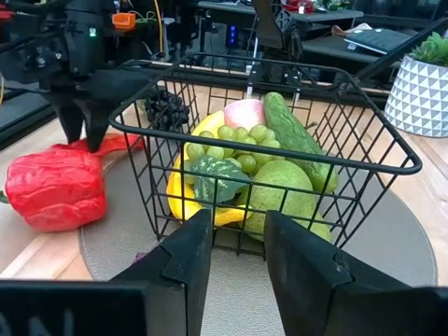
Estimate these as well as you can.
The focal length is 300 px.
Q: Suppose the cucumber @ [295, 139] is centered in the frame; which way should the camera turn to center the red pepper @ [54, 178] instead, left or right?
A: left
Q: Which direction, left or right, in the image should the curved yellow toy banana @ [229, 215] be carried to place it onto the red pepper @ [54, 178]?
A: left
